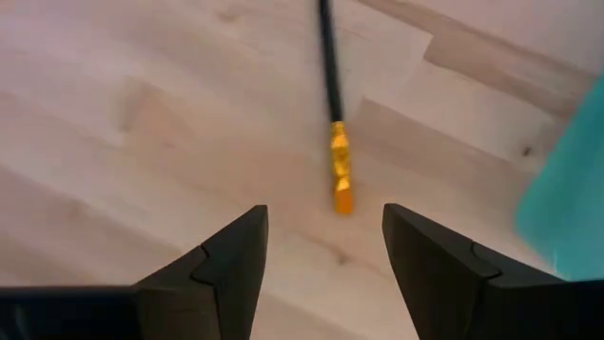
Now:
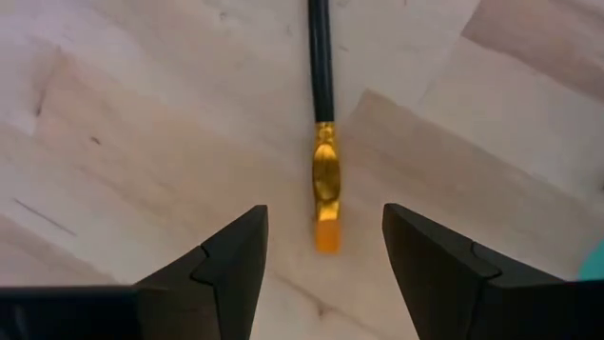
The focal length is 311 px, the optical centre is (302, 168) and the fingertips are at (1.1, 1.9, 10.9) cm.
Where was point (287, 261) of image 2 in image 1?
[313, 222]
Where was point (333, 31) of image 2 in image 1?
[340, 60]
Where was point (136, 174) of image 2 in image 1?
[201, 168]
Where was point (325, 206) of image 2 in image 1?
[341, 180]
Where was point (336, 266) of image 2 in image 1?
[352, 224]
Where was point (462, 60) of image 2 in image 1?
[422, 75]
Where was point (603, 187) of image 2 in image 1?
[524, 153]
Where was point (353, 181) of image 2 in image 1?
[359, 160]
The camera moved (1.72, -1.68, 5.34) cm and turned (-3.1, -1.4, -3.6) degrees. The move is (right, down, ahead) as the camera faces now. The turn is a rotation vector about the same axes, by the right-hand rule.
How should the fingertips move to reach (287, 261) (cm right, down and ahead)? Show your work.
Same point in image 1: (313, 222)
Lens distortion: small
Corrected for the turn = (313, 222) rotated by (3.1, 1.4, 3.6) degrees = (318, 206)
Disparity in y = 206 - 261 = -55 px
Pixels from centre = 206 - 168 = 38 px
Depth = (focal length × move down - pixels from centre × move ahead) / disparity = (311 × (-1.68) - 38 × 5.34) / (-55) = (-522.48 - 202.92) / (-55) = -725.4 / (-55) = 13.2 cm
Right of the camera = (x - centre x) × depth / focal length = (287 - 302) × 13.2 / 311 = -0.6 cm
Down from the camera = (y - centre y) × depth / focal length = (261 - 168) × 13.2 / 311 = 3.9 cm
Offset = (right, down, depth) - fingertips = (-0.6, 3.9, 13.2) - (1.1, 1.9, 10.9) = (-1.7, 2.0, 2.3) cm
Between the fingers? no
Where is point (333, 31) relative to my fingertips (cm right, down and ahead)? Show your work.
Same point in image 1: (340, 60)
Lens distortion: small
Corrected for the turn = (340, 60) rotated by (3.1, 1.4, 3.6) degrees = (356, 43)
Disparity in x = 356 - 333 = 23 px
Pixels from centre = 356 - 302 = 54 px
Depth = (focal length × move right - pixels from centre × move ahead) / disparity = (311 × 1.72 - 54 × 5.34) / 23 = (534.92 - 288.36) / 23 = 246.56 / 23 = 10.7 cm
Right of the camera = (x - centre x) × depth / focal length = (333 - 302) × 10.7 / 311 = 1.1 cm
Down from the camera = (y - centre y) × depth / focal length = (31 - 168) × 10.7 / 311 = -4.7 cm
Offset = (right, down, depth) - fingertips = (1.1, -4.7, 10.7) - (1.1, 1.9, 10.9) = (0.0, -6.6, -0.2) cm
Between the fingers? no
